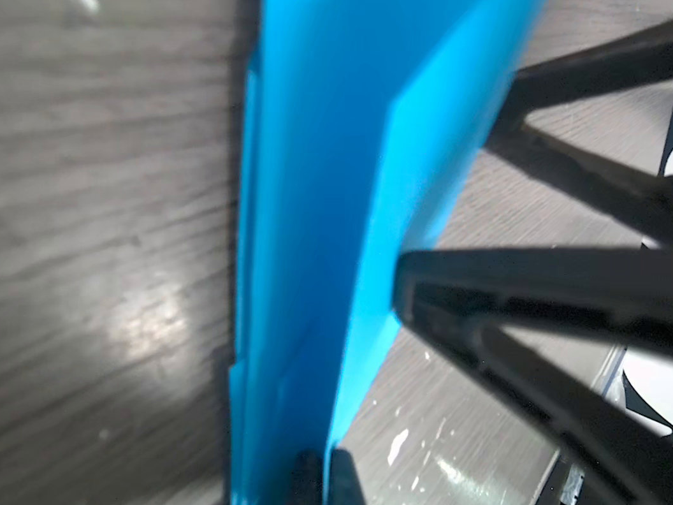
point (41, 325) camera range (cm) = 5.1
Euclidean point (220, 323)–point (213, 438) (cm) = 2.1
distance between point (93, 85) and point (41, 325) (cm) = 2.8
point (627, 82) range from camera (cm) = 9.9
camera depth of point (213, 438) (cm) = 7.8
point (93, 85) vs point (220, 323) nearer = point (93, 85)
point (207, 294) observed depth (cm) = 6.9
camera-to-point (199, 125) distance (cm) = 5.9
